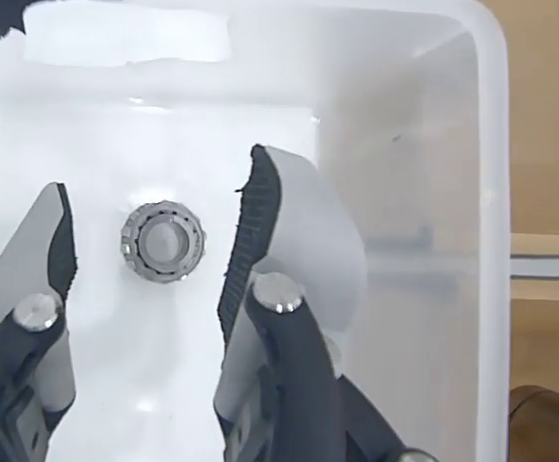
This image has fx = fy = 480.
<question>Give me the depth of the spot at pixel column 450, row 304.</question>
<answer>I'd say 17.4 centimeters.</answer>
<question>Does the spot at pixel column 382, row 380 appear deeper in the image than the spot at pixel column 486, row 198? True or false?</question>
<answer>True</answer>
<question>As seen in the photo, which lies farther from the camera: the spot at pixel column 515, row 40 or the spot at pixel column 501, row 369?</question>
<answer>The spot at pixel column 515, row 40, by depth.</answer>
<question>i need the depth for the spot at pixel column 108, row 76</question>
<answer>19.5 centimeters or so.</answer>
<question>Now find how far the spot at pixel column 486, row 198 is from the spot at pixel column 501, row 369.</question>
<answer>Roughly 5.1 centimeters in a straight line.</answer>
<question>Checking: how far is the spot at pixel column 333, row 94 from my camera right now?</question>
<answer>About 23.5 centimeters.</answer>
